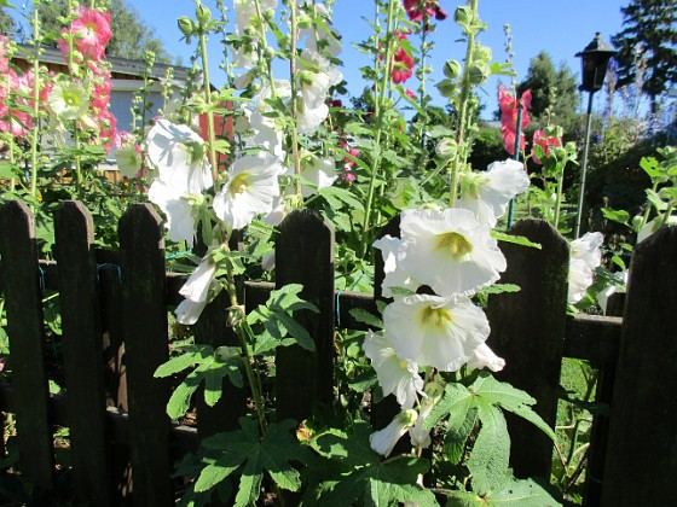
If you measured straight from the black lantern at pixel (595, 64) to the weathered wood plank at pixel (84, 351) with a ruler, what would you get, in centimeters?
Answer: 296.5
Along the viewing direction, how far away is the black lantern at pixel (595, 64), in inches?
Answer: 154.4
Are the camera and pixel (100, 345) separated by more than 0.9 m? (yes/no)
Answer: Yes.
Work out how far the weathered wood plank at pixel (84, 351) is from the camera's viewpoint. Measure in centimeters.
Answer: 191.2
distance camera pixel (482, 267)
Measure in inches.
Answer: 50.9
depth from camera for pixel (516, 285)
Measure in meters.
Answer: 1.513
